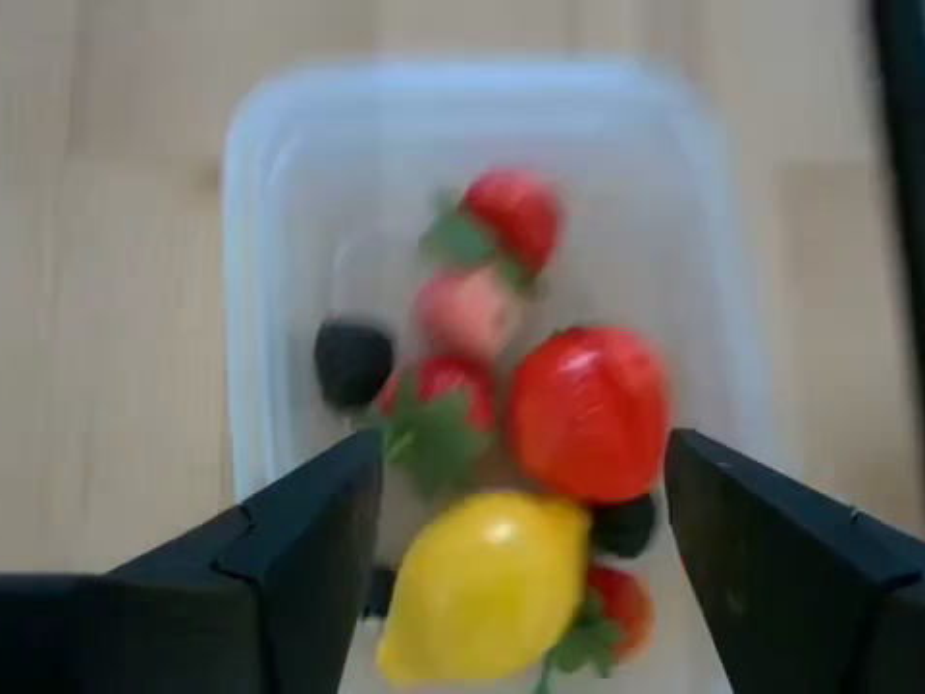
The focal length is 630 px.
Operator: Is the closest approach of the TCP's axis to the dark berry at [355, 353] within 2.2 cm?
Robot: nope
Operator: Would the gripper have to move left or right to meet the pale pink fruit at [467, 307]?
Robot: left
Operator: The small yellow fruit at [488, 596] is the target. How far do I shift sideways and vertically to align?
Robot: 0.6 cm left; 4.2 cm down
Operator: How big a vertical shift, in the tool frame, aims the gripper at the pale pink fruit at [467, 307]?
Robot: 1.0 cm up
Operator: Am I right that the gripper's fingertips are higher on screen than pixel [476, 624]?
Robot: yep
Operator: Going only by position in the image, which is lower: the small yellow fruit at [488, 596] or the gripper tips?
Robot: the small yellow fruit at [488, 596]
